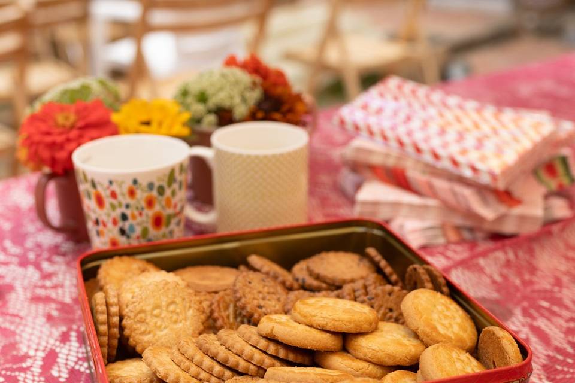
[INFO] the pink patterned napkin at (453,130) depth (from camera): 92.5 centimeters.
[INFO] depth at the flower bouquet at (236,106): 89.8 centimeters.
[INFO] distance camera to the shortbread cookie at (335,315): 64.4 centimeters.
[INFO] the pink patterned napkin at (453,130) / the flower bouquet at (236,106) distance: 21.1 centimeters.
